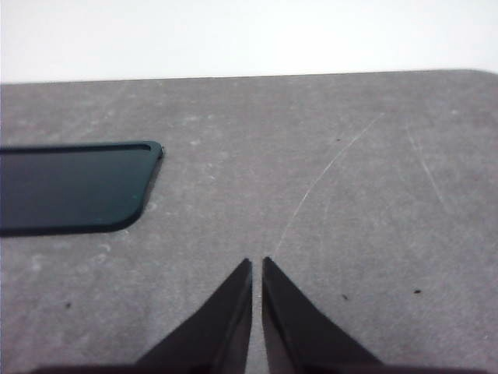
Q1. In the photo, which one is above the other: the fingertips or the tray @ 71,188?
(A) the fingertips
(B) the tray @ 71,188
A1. B

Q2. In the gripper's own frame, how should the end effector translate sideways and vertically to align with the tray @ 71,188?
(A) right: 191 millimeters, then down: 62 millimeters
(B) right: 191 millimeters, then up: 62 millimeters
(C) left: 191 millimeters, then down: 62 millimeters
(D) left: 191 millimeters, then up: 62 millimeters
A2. C

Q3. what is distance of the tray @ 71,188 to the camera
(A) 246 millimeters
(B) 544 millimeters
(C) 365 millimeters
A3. C

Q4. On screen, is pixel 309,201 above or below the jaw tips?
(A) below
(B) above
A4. B

